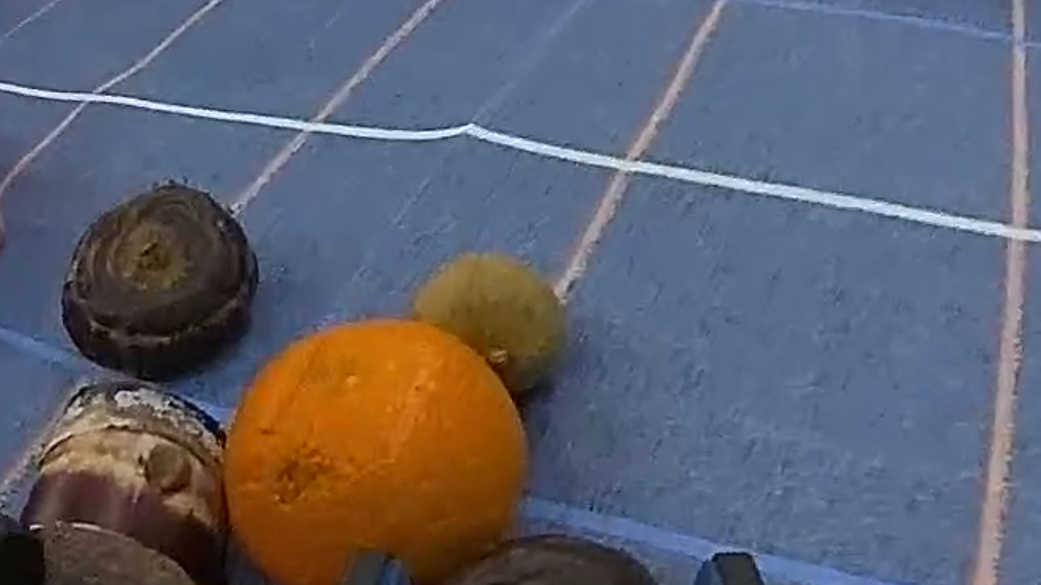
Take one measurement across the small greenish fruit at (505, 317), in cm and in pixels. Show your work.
Physical size: about 2.6 cm
Endpoints: (440, 266), (559, 360)
Apparent size = sqrt((559 - 440)^2 + (360 - 266)^2) = 152 px
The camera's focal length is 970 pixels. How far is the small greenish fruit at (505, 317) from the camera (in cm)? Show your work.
Depth = focal length * physical size / apparent size = 970 * 2.6 / 152 = 16.6 cm
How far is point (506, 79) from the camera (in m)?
0.25
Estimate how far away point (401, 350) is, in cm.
14.0
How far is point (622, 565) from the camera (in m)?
0.12
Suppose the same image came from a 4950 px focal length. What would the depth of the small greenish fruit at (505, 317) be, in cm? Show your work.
Depth = focal length * physical size / apparent size = 4950 * 2.6 / 152 = 84.7 cm
